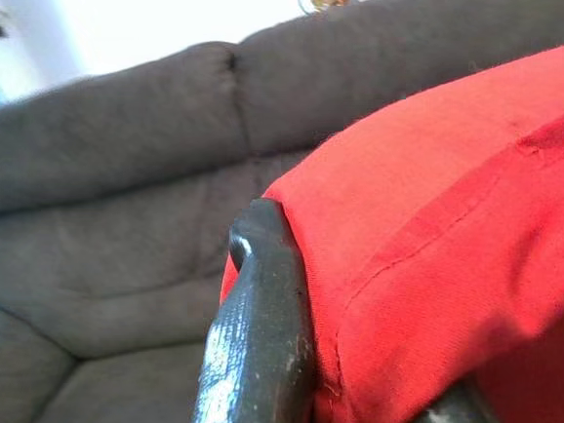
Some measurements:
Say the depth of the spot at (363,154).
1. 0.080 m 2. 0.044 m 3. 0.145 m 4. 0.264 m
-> 1
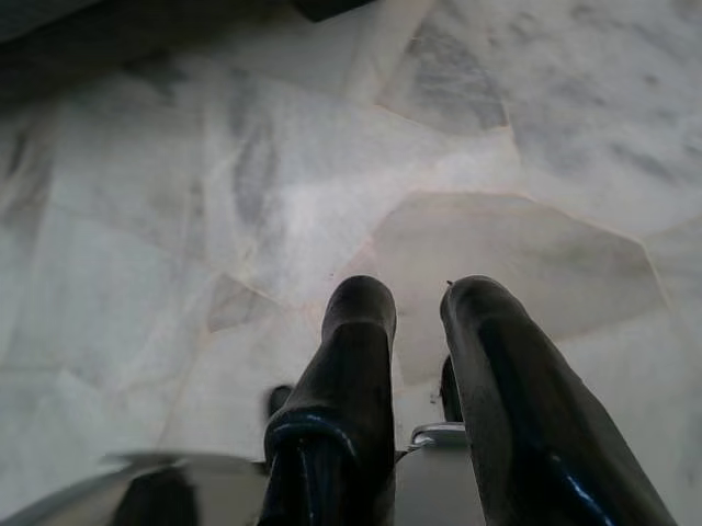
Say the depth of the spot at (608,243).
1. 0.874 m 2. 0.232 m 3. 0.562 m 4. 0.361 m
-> 3
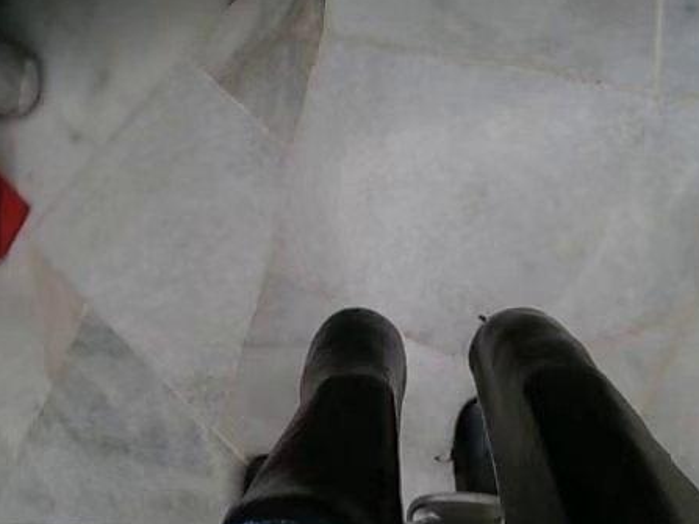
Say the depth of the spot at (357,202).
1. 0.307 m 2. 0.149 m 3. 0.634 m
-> 3
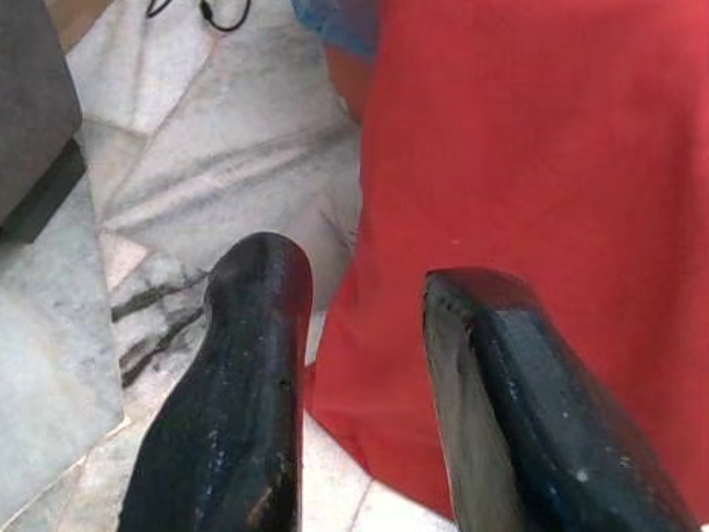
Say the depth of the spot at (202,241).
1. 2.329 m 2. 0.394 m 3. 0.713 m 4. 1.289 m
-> 3
